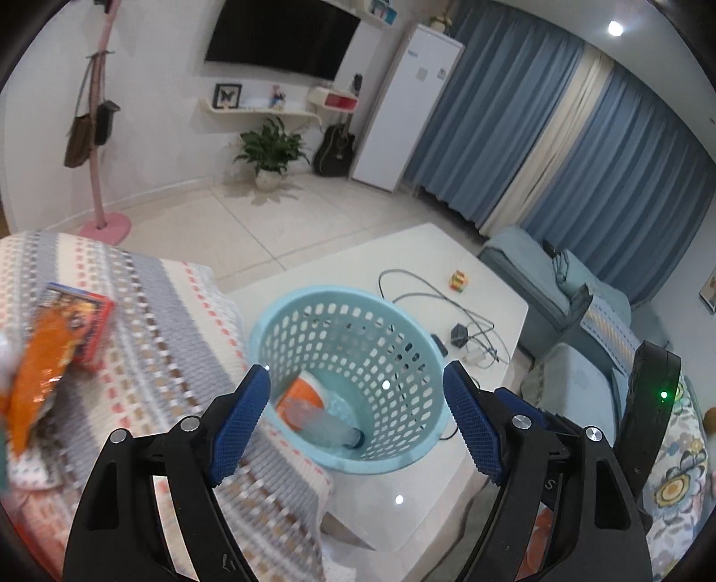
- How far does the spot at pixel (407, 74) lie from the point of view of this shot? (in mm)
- 1724 mm.
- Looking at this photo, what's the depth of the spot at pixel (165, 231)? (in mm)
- 1202 mm.
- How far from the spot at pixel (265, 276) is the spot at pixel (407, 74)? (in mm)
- 2014 mm.
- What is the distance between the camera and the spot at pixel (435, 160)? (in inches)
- 96.3 in.
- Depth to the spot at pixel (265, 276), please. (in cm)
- 126.8 cm.
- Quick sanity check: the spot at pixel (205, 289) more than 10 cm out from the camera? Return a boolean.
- True
